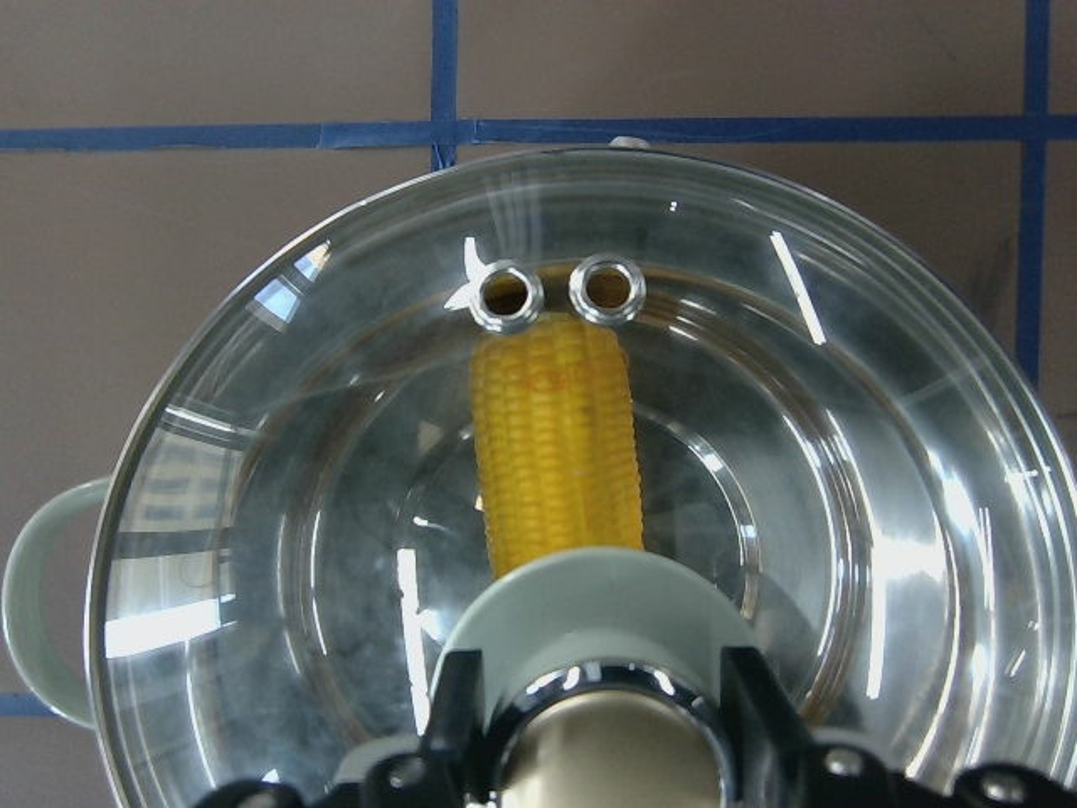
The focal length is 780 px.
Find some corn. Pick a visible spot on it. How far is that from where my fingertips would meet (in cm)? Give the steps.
Where the fingertips would meet: at (601, 691), depth ≈ 16.0 cm
Corn: at (551, 399), depth ≈ 22.8 cm
Ahead = object depth − fingertip depth = 22.8 − 16.0 = 6.8 cm
Right of the fingertips ≈ -1.0 cm
Down from the fingertips ≈ -6.0 cm
Distance = √(ahead² + right² + down²) = √(6.8² + (-1.0)² + (-6.0)²) = 9.1 cm
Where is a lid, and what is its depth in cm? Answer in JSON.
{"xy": [854, 467], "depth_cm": 24.8}
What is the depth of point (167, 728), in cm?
20.2
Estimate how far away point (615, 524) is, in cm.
23.4
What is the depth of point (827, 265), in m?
0.204
